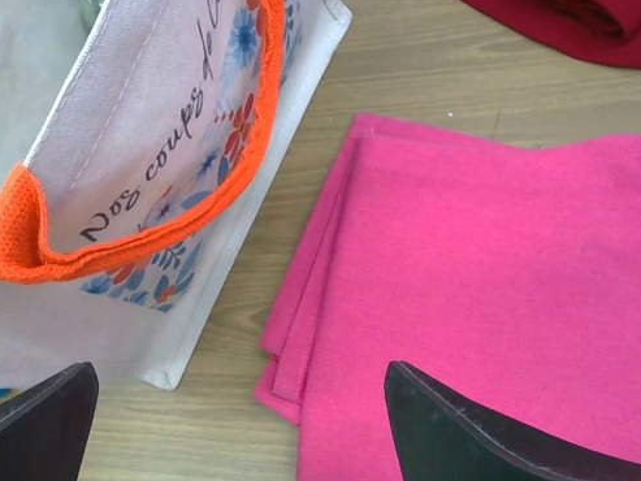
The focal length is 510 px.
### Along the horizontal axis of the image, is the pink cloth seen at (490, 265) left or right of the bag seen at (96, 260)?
right

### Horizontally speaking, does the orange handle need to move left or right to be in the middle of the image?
right

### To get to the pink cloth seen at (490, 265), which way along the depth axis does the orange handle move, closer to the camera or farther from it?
farther

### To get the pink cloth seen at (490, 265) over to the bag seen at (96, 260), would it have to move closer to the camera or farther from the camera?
closer

